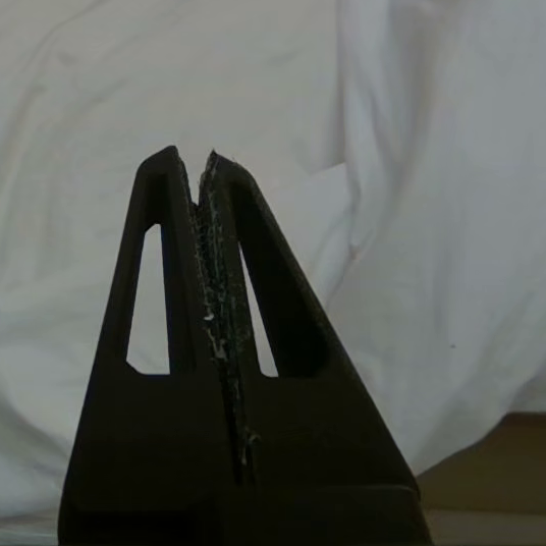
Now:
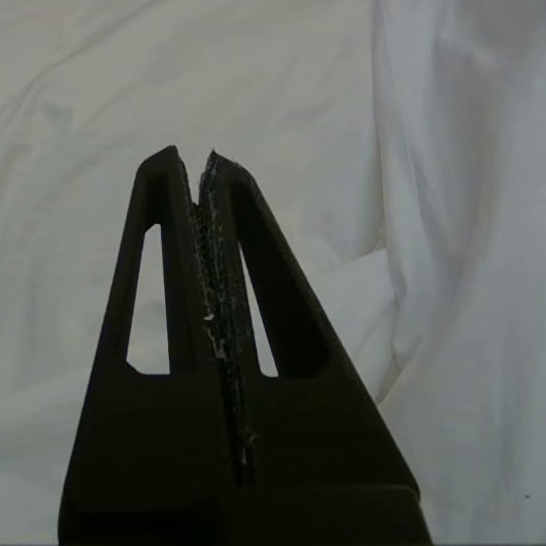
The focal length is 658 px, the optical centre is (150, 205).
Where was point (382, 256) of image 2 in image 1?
[342, 169]
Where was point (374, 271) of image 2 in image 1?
[335, 182]
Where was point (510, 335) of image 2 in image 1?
[441, 222]
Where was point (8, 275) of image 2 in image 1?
[28, 192]
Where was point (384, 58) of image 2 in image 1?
[346, 13]
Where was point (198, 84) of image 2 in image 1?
[188, 35]
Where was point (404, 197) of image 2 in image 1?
[360, 122]
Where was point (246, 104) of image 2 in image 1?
[228, 51]
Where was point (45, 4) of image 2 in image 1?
out of view
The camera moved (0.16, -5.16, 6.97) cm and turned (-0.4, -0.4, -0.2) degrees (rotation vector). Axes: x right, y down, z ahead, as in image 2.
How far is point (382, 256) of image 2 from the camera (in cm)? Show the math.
Match in image 1: (342, 169)
Lens distortion: small
With the camera's turn undone = (342, 169) rotated by (0.4, 0.4, 0.2) degrees = (347, 165)
Parallax in y = 165 − 256 = -91 px
Pixels from centre = 165 − 205 = -40 px
Depth = (focal length × move down − pixels from centre × move ahead) ÷ parallax = (658 × (-5.16) − (-40) × 6.97) ÷ (-91) = (-3395.28 − (-278.8)) ÷ (-91) = -3116.48 ÷ (-91) = 34.2 cm
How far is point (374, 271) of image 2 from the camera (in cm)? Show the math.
Match in image 1: (335, 182)
Lens distortion: small
With the camera's turn undone = (335, 182) rotated by (0.4, 0.4, 0.2) degrees = (340, 178)
Parallax in y = 178 − 271 = -93 px
Pixels from centre = 178 − 205 = -27 px
Depth = (focal length × move down − pixels from centre × move ahead) ÷ parallax = (658 × (-5.16) − (-27) × 6.97) ÷ (-93) = (-3395.28 − (-188.19)) ÷ (-93) = -3207.09 ÷ (-93) = 34.5 cm
